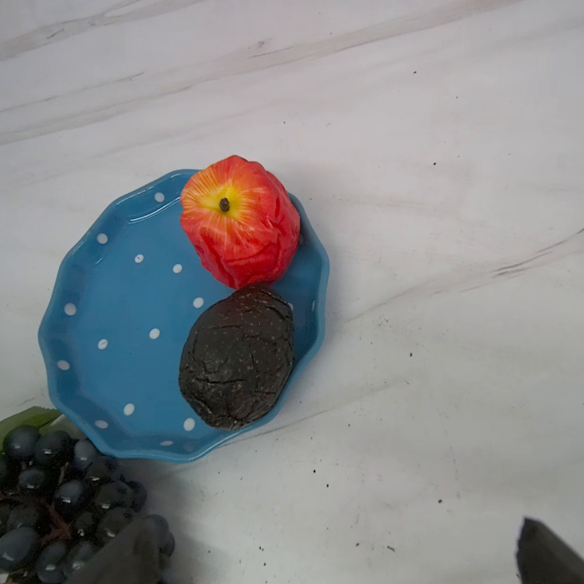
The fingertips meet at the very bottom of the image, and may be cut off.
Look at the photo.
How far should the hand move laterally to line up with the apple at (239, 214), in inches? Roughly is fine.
Probably 2in left.
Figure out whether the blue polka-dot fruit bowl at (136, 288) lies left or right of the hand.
Should be left.
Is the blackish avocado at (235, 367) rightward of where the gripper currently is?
Nope
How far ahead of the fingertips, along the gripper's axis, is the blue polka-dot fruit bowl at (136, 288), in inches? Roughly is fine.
8in forward.
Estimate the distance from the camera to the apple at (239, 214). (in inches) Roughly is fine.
Maybe 9in.
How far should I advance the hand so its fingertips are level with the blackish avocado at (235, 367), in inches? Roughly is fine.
Estimated 4in.
